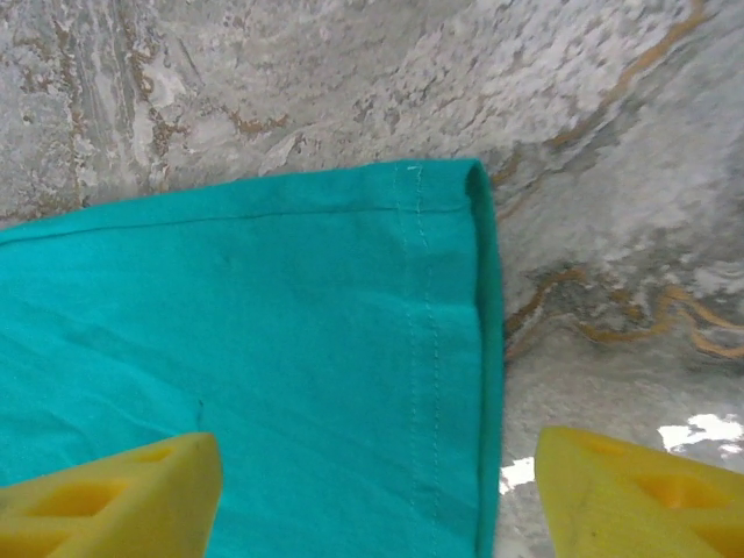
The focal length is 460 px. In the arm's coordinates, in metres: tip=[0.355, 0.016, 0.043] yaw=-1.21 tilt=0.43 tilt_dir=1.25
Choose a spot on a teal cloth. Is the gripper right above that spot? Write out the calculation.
Teal cloth: at (308, 319)
Going straight down, the gripper lands at: (412, 398)
Error right in the picture: about -0.029 m
Error up in the picture: about 0.019 m
Picture right, in the arm's axes = (cos(yaw), sin(yaw)) = (cos(-1.21), sin(-1.21)) = (0.353, -0.936)
Picture up, in the arm's axes = (-sin(yaw), cos(yaw)) = (0.936, 0.353)
Move = error right * picture right + error up * picture up = -0.029 * (0.353, -0.936) + 0.019 * (0.936, 0.353) = (0.008, 0.034) m
Target = tip + move = (0.355, 0.016) + (0.008, 0.034) = (0.363, 0.050) m
Distance to move = sqrt(0.008^2 + 0.034^2) = 0.035 m
Lined up (within 0.02 m)? 0.035 >= 0.02, so no
